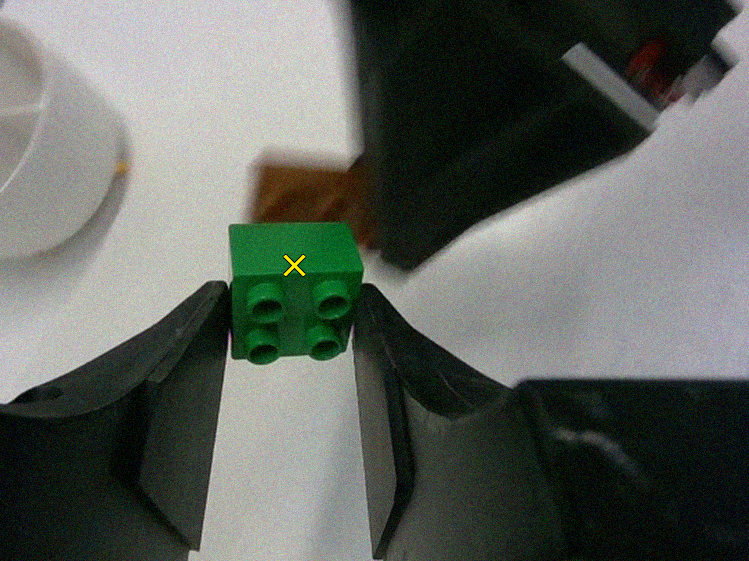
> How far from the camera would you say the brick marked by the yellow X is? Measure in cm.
Around 13.0 cm.
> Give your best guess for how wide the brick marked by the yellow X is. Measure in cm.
Around 3.1 cm.
